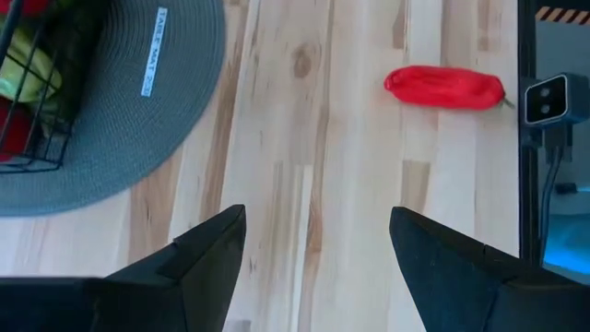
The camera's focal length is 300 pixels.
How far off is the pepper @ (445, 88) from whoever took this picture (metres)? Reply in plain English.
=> The pepper @ (445, 88) has a depth from the camera of 0.297 metres.
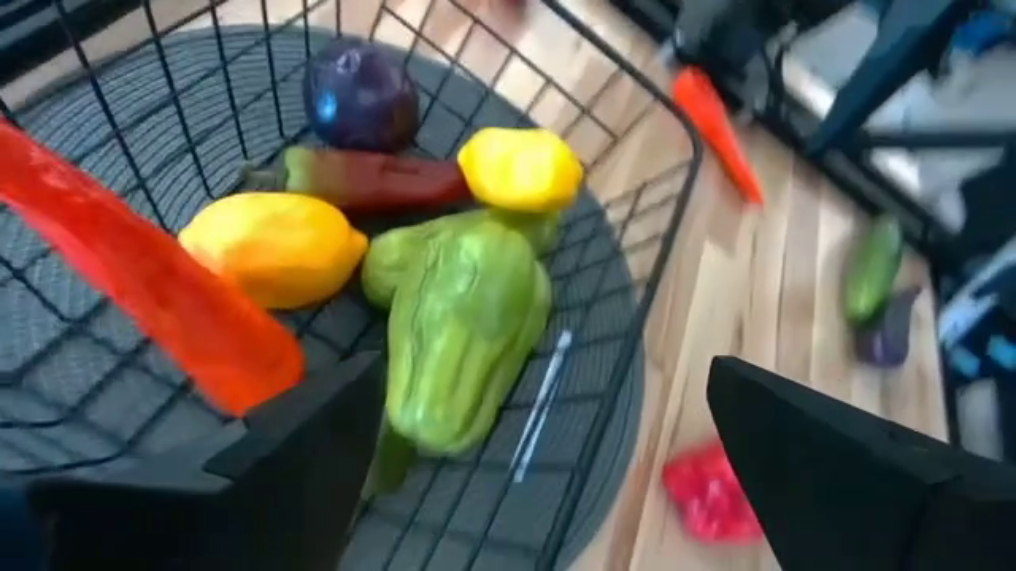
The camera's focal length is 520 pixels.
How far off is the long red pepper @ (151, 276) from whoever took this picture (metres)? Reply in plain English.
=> The long red pepper @ (151, 276) has a depth from the camera of 0.181 metres.
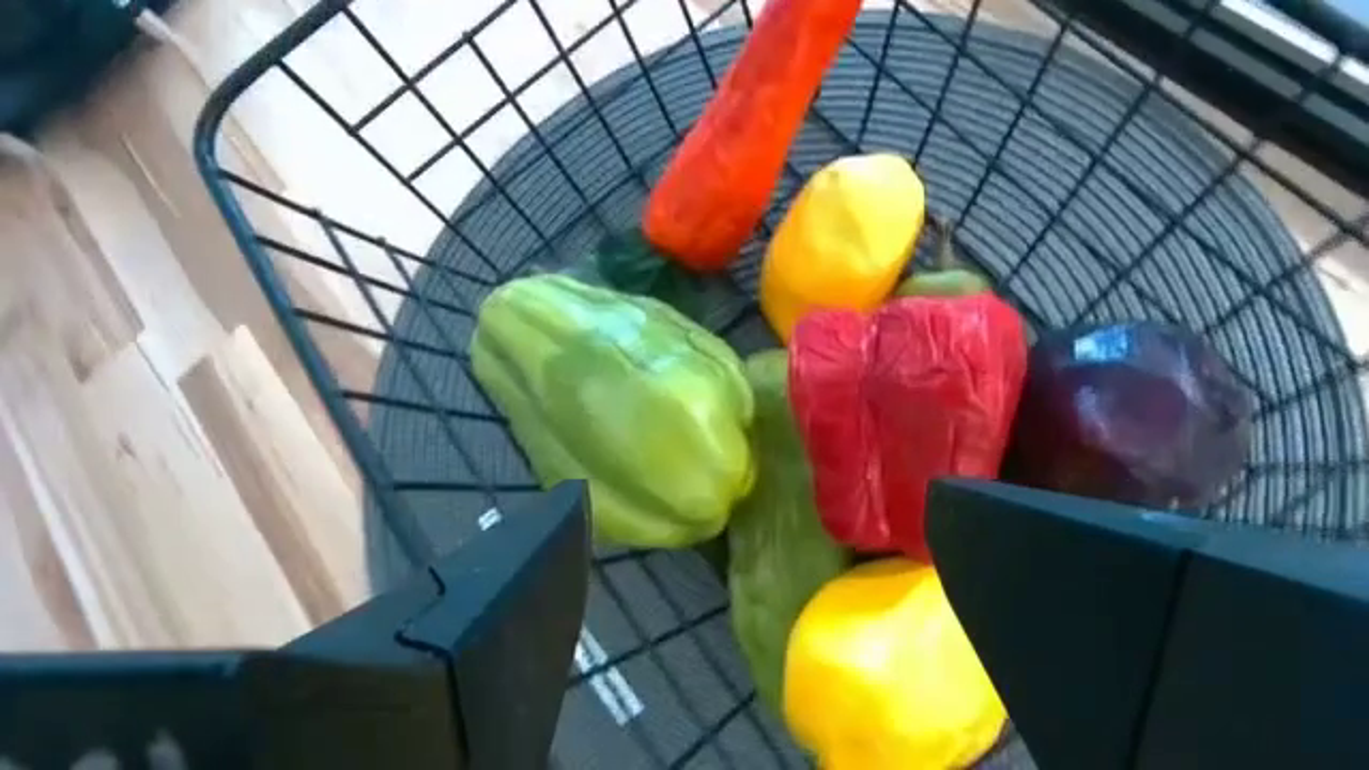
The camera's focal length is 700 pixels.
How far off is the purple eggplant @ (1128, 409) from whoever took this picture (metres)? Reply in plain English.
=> The purple eggplant @ (1128, 409) has a depth from the camera of 0.189 metres.
